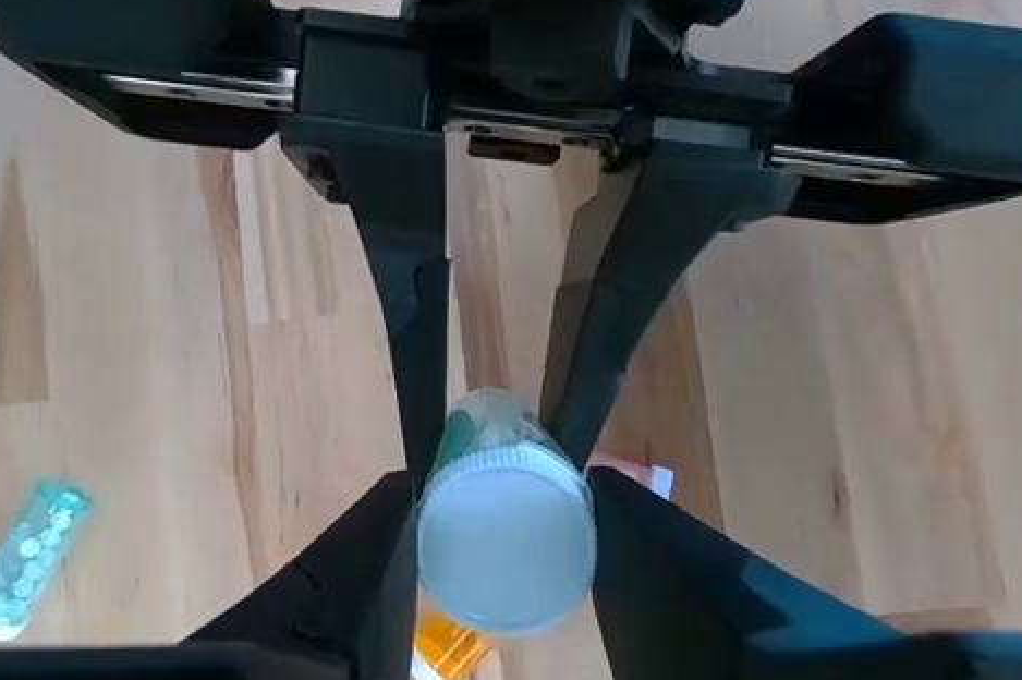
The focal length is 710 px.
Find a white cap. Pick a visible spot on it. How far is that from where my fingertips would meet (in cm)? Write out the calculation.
Where the fingertips would meet: at (507, 498), depth ≈ 10.9 cm
White cap: at (504, 550), depth ≈ 9.5 cm
Forward = object depth − fingertip depth = 9.5 − 10.9 = -1.4 cm
Right of the fingertips ≈ -0.2 cm
Down from the fingertips ≈ 0.5 cm
Straight-line distance = √(forward² + right² + down²) = √((-1.4)² + (-0.2)² + 0.5²) = 1.5 cm
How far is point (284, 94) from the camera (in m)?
0.13
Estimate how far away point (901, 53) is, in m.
0.12
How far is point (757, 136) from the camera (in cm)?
13.2
